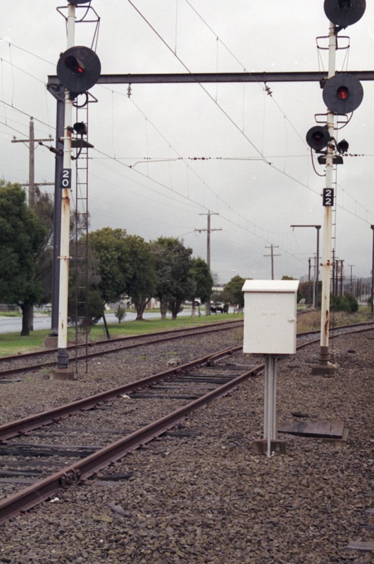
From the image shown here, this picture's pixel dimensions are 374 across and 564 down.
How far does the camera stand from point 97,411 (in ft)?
35.6

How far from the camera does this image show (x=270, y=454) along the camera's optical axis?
8.05 m

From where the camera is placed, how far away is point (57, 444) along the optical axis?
846 cm

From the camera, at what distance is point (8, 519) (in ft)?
18.6

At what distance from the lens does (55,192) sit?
2206 cm

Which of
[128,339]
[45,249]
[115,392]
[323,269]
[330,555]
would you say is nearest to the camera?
[330,555]

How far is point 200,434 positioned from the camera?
9.12m

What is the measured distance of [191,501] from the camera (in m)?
6.23

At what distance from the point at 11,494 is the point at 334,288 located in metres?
51.4

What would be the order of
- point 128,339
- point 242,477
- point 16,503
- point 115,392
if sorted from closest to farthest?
point 16,503 < point 242,477 < point 115,392 < point 128,339

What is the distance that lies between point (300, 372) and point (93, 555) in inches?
492

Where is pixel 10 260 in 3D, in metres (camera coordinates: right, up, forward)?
(-6.43, 0.77, 27.30)

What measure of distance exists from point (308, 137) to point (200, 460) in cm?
1032

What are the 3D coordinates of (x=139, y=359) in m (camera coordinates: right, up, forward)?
(-1.22, -1.98, 18.98)

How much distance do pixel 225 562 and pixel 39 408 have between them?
6514 mm

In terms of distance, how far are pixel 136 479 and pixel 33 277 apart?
23.4 m

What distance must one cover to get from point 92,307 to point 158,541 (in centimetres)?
2256

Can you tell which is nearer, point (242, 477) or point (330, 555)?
point (330, 555)

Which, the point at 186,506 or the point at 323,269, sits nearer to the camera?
the point at 186,506

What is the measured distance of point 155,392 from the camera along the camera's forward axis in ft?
42.6

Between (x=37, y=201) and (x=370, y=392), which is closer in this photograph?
(x=370, y=392)

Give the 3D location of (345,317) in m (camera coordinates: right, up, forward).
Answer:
(12.04, -2.71, 55.88)

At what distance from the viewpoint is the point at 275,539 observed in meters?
5.34
